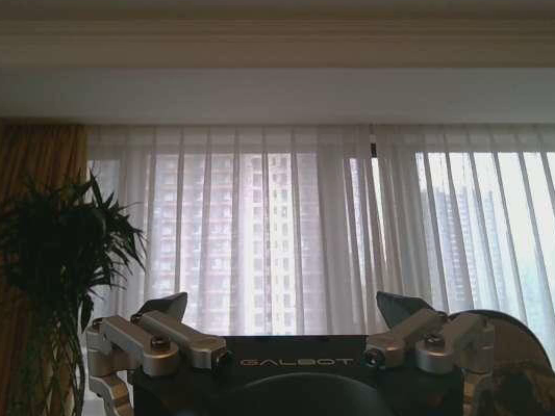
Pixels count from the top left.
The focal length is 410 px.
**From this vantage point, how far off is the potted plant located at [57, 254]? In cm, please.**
About 175.6 centimeters.

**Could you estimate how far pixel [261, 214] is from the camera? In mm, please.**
2700 millimeters from the camera.

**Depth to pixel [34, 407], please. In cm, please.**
I'd estimate 181.2 centimeters.

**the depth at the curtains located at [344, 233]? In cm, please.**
Looks like 271.4 centimeters.

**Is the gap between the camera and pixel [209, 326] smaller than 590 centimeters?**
yep

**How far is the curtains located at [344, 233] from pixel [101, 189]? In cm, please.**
Looks like 162.3 centimeters.

